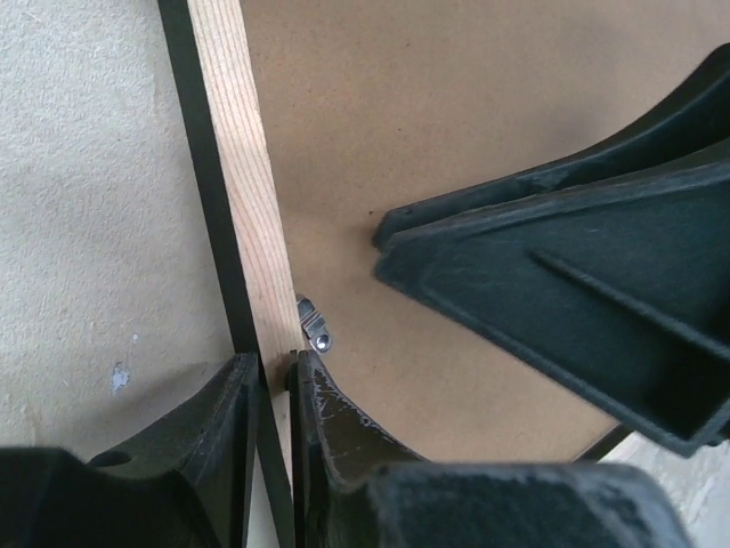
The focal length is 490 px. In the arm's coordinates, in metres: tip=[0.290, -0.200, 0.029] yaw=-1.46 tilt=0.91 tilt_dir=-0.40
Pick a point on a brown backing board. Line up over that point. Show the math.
Brown backing board: pixel (430, 94)
Going straight down, the gripper lands at: (247, 350)
Gap right in the picture: about 0.077 m
Gap up in the picture: about 0.095 m
Picture right, in the arm's axes = (cos(yaw), sin(yaw)) = (cos(-1.46), sin(-1.46)) = (0.111, -0.994)
Picture up, in the arm's axes = (-sin(yaw), cos(yaw)) = (0.994, 0.111)
Move = gap right * picture right + gap up * picture up = 0.077 * (0.111, -0.994) + 0.095 * (0.994, 0.111) = (0.103, -0.066) m
Goal = tip + move = (0.290, -0.200) + (0.103, -0.066) = (0.393, -0.266) m
Length of the move = sqrt(0.103^2 + (-0.066)^2) = 0.122 m
Lined up to begin with (within 0.02 m)? 0.122 >= 0.02, so no
